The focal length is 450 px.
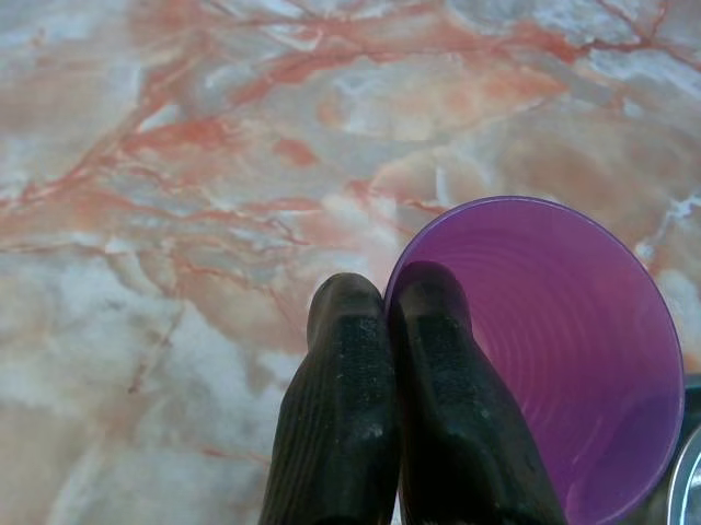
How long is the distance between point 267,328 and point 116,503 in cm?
8.8

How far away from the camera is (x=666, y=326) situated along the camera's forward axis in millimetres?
101

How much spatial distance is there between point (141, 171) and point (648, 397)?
9.67 inches

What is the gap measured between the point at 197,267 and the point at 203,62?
156 millimetres

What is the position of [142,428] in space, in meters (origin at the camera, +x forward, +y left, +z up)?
(0.177, 0.086, -0.068)

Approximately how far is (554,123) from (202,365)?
0.287m

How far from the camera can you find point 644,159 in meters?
0.312

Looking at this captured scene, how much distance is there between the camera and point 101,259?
0.210 meters

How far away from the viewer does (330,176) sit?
258mm

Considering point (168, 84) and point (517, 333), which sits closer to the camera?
point (517, 333)

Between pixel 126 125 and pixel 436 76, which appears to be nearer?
pixel 126 125

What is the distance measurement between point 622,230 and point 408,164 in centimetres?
14.1

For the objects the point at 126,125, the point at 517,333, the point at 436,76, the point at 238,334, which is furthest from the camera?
the point at 436,76

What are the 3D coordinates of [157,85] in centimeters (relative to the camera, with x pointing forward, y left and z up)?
(27.3, 12.4, 11.1)

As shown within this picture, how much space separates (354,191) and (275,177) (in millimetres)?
46

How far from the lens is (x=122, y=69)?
0.905ft

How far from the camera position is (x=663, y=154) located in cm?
31.8

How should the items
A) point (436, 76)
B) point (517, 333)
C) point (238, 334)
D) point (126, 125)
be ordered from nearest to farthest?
point (517, 333), point (238, 334), point (126, 125), point (436, 76)

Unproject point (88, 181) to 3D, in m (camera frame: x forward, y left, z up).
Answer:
(0.231, 0.142, 0.043)

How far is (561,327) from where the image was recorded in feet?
0.408

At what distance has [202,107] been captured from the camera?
26.9 cm

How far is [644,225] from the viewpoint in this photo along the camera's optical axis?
0.278 metres

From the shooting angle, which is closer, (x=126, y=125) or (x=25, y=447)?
(x=25, y=447)
